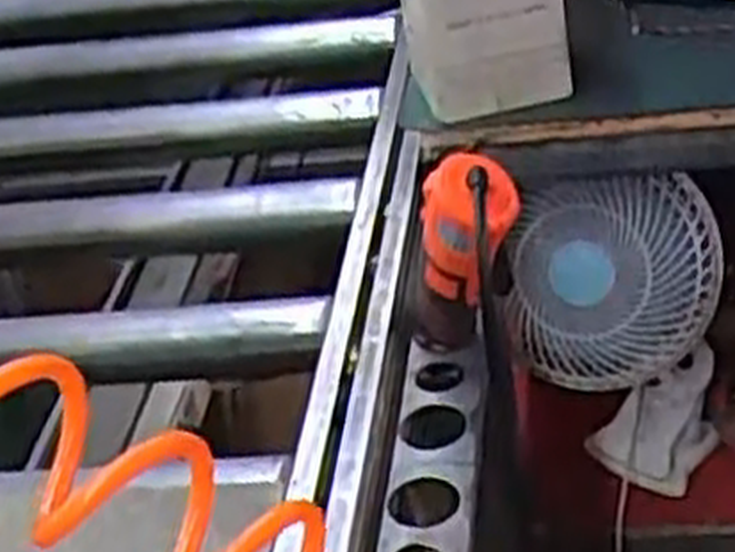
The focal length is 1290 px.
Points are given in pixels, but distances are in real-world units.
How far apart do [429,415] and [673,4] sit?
15.71 inches

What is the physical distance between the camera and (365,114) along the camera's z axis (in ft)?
3.464

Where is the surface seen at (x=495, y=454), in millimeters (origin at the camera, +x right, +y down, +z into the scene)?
(114, 158, 1147)

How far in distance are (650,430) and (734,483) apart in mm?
86

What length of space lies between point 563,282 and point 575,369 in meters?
0.091

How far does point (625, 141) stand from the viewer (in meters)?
0.890

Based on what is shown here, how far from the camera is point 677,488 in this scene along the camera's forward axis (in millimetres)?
1125

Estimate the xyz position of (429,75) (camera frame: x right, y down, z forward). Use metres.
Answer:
(0.044, -0.140, 0.896)

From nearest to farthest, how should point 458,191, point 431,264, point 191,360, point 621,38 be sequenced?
point 458,191 → point 431,264 → point 191,360 → point 621,38

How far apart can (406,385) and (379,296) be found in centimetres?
6.7

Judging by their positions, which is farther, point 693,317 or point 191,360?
point 693,317

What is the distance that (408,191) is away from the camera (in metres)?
0.889

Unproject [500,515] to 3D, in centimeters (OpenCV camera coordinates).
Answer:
(11.8, 20.9, 114.0)

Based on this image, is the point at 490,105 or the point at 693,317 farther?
the point at 693,317

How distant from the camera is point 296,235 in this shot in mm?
955

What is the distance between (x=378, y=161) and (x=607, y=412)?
1.176ft

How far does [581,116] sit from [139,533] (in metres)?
0.407

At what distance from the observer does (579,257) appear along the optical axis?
3.285 feet

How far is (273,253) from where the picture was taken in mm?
994

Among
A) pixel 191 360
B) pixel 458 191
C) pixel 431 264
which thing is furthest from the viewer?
pixel 191 360

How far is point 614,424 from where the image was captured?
1.145 meters

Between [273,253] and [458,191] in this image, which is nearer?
[458,191]

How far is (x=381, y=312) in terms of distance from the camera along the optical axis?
79.6cm
